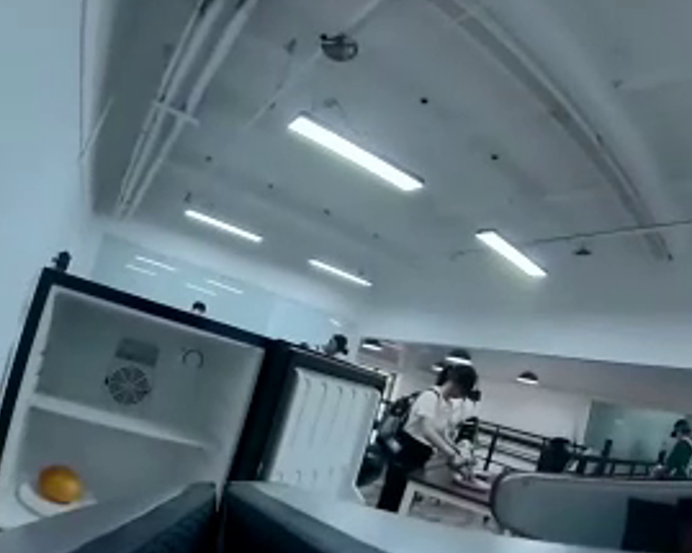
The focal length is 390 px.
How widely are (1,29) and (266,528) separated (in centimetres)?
91.1

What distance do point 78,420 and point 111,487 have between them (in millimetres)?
162

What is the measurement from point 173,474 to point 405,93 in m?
3.189

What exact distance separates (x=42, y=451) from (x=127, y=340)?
0.291m

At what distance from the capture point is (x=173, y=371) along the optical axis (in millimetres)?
731

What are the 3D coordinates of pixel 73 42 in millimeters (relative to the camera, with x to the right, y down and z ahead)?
(-844, -824, 974)

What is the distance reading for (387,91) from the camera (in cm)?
312.7

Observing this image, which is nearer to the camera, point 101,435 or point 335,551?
point 335,551

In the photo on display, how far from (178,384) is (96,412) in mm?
209

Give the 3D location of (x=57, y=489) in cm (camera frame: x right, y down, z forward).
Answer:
(-48.3, 39.1, 49.9)

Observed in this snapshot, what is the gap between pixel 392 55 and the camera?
273.4 centimetres

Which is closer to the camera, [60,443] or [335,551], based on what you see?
[335,551]

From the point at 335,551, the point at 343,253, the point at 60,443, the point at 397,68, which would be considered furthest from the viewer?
the point at 343,253

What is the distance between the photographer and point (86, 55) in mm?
1148

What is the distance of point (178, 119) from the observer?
246.2 centimetres

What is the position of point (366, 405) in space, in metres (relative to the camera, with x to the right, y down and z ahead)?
(0.054, 0.285, 0.870)

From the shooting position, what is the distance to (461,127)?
3.427 metres

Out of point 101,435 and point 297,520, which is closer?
point 297,520

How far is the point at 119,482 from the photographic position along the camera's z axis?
636mm

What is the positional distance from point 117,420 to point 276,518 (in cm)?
62.2

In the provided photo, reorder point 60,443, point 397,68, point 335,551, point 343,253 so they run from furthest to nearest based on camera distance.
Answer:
point 343,253, point 397,68, point 60,443, point 335,551

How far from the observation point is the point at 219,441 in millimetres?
630

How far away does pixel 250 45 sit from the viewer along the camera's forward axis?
2704 mm
